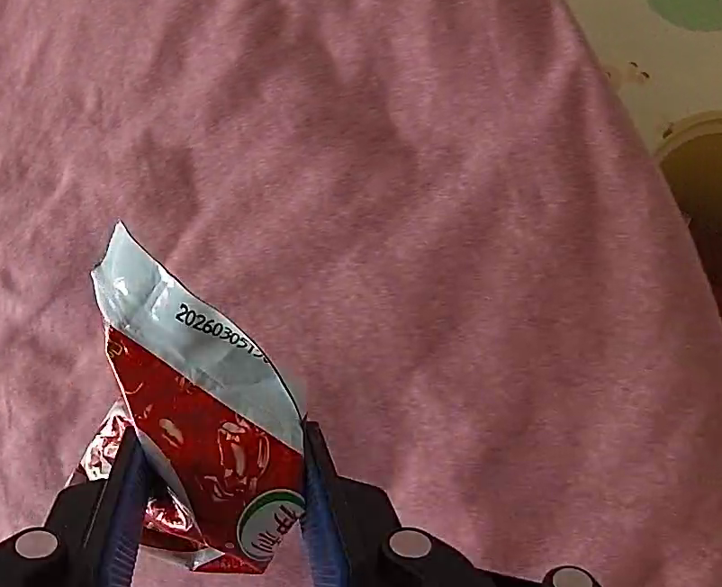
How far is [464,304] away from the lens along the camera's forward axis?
0.23 m

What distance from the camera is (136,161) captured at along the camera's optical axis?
0.28m

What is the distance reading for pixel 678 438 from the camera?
0.645 ft

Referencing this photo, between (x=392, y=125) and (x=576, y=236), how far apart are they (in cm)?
9.7

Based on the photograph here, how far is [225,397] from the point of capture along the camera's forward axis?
4.15 inches

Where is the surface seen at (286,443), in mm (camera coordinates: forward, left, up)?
(106, 14, -30)

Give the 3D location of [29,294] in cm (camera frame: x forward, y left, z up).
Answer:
(28.6, 19.6, 0.0)

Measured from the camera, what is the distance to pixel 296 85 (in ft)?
0.86

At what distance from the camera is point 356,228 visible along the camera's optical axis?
9.53 inches

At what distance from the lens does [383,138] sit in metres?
0.25

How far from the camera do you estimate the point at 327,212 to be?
24.6 centimetres

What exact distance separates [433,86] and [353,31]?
0.172 ft

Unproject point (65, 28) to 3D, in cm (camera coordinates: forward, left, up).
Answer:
(31.1, 19.3, 18.9)

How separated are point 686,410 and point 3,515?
0.37 meters

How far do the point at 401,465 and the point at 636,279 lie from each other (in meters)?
0.13

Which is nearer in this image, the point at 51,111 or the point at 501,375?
the point at 501,375

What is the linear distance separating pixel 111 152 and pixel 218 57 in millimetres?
83

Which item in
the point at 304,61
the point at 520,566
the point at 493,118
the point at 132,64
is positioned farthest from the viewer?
the point at 132,64

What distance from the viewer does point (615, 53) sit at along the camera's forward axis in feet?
2.38

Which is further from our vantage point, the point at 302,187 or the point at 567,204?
the point at 302,187

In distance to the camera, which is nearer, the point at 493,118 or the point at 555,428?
the point at 555,428

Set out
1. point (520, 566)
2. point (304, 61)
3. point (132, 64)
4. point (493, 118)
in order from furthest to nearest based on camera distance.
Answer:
point (132, 64) > point (304, 61) > point (493, 118) > point (520, 566)

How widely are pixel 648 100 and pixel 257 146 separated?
0.70 metres
